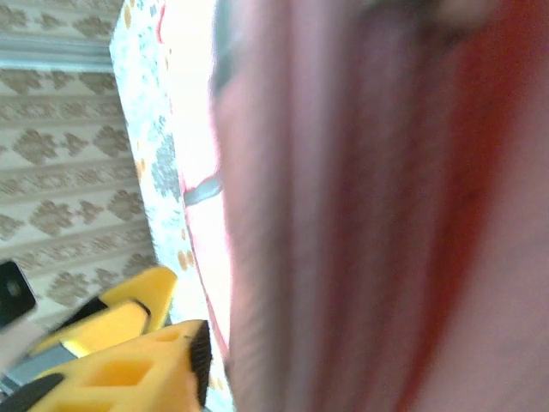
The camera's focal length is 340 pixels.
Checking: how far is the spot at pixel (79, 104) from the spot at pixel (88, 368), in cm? They're about 77 cm apart.
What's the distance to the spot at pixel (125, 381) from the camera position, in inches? It's about 3 in away.
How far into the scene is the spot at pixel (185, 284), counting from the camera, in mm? The depth is 561 mm.
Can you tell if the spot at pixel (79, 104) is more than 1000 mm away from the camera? no
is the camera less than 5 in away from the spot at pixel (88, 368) yes
